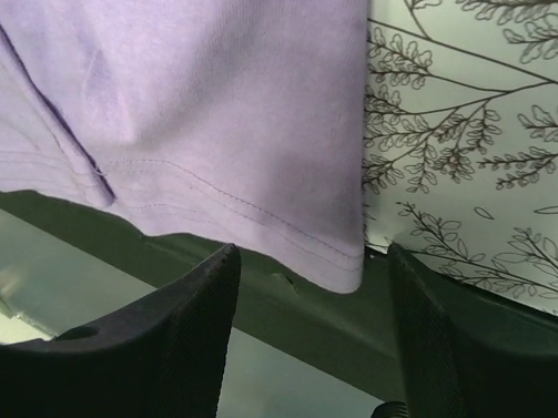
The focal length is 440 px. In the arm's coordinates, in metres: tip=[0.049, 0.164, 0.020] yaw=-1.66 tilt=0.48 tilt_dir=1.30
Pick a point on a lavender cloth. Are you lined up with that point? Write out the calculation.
Lavender cloth: pixel (164, 78)
Where the gripper would land: (321, 239)
Gap right in the picture ≈ -0.045 m
Gap up in the picture ≈ 0.056 m
Picture right, in the arm's axes = (cos(yaw), sin(yaw)) = (cos(-1.66), sin(-1.66)) = (-0.089, -0.996)
Picture up, in the arm's axes = (-sin(yaw), cos(yaw)) = (0.996, -0.089)
Move = gap right · picture right + gap up · picture up = -0.045 · (-0.089, -0.996) + 0.056 · (0.996, -0.089) = (0.060, 0.040) m
New position = tip + move = (0.049, 0.164) + (0.060, 0.040) = (0.109, 0.204) m
Length of the move = √(0.060² + 0.040²) = 0.072 m
Lined up (within 0.02 m)? 0.072 ≥ 0.02, so no
